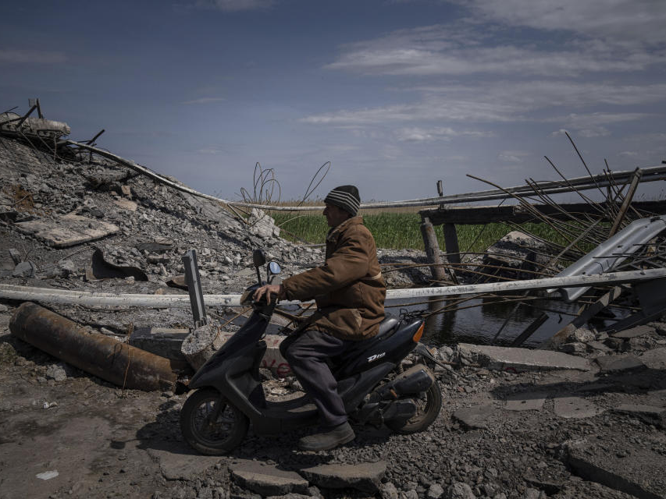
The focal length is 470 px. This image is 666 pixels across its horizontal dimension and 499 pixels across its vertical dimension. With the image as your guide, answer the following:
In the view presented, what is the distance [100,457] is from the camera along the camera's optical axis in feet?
9.91

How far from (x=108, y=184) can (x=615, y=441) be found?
1039cm

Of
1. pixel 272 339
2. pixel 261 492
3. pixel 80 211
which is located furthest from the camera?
pixel 80 211

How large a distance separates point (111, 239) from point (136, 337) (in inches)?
178

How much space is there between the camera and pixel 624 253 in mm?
5201

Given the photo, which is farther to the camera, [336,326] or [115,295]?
[115,295]

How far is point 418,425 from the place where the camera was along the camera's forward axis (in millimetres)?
3208

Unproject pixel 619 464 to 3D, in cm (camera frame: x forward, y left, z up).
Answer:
(246, -148, -111)

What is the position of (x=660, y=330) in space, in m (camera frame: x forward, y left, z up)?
(4.33, -2.98, -0.74)

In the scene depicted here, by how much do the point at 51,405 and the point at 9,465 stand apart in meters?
0.90

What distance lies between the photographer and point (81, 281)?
6416 millimetres

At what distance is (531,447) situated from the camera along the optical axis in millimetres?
2852

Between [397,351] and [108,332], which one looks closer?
[397,351]

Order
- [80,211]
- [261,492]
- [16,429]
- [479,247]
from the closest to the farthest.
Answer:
[261,492] → [16,429] → [80,211] → [479,247]

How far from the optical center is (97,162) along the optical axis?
11.3m

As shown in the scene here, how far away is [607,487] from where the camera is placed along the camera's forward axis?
93.5 inches

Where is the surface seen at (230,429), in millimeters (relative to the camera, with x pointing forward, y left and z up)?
(3154, 694, -1226)

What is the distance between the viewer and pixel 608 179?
253 inches

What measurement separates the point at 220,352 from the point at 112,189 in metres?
8.74

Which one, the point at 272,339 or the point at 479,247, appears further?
the point at 479,247

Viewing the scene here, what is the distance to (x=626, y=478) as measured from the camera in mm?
2337

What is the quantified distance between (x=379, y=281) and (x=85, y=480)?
7.01 ft

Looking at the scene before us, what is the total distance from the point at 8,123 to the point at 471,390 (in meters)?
11.3
